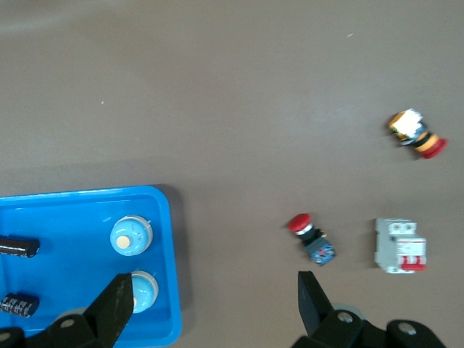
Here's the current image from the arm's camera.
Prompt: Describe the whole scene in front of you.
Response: You are looking down at a plain grey-brown surface with a blue tray at the lower left, containing black cylindrical parts and round light-blue and white items. To the right, two small multicoloured objects with red ends and a white breaker-like device with red switches lie on the bare surface. Black gripper parts reach in from the bottom edge.

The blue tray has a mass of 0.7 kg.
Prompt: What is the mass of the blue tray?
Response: The blue tray has a mass of 0.7 kg.

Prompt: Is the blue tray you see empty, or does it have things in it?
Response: The blue tray has things in it.

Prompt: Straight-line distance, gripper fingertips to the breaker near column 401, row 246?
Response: 334 millimetres

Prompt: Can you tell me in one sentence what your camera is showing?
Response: A grey-brown surface with a blue tray holding a few small items, a white circuit breaker with red switches, and two small objects with red ends, seen past the black gripper parts.

